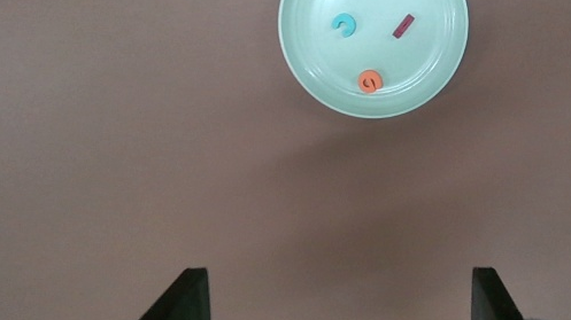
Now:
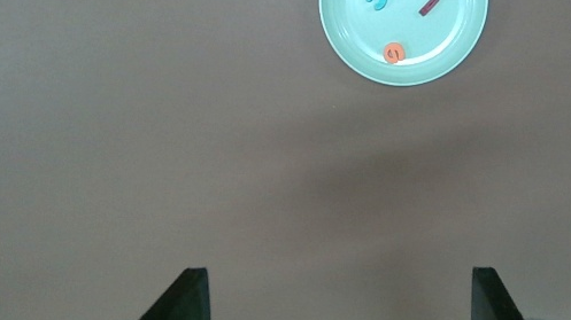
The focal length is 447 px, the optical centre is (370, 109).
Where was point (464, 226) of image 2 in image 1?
[465, 254]
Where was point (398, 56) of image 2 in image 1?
[374, 85]
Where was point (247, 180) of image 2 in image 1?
[227, 229]
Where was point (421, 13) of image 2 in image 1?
[395, 35]
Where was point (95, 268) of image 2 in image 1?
out of view
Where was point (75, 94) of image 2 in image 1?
[27, 157]
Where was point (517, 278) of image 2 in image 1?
[526, 301]
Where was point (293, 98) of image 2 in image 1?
[265, 139]
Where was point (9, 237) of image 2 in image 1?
out of view
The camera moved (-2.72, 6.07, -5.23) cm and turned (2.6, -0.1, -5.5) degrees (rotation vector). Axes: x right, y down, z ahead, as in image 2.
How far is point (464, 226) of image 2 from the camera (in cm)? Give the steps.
Same point in image 1: (465, 254)
Lens distortion: small
With the camera's turn undone = (465, 254) rotated by (-2.6, 0.1, 5.5) degrees = (452, 285)
Shift in y = 285 - 226 = 59 px
Pixels from centre = 285 - 109 = 176 px
Depth = (focal length * move down - pixels from centre * move ahead) / shift = (447 * 6.07 - 176 * (-5.23)) / 59 = (2713.29 - (-920.48)) / 59 = 3633.77 / 59 = 61.6 cm
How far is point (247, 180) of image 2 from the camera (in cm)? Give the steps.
Same point in image 1: (227, 229)
Lens distortion: small
With the camera's turn undone = (227, 229) rotated by (-2.6, 0.1, 5.5) degrees = (214, 236)
Shift in y = 236 - 180 = 56 px
Pixels from centre = 236 - 109 = 127 px
Depth = (focal length * move down - pixels from centre * move ahead) / shift = (447 * 6.07 - 127 * (-5.23)) / 56 = (2713.29 - (-664.21)) / 56 = 3377.5 / 56 = 60.3 cm
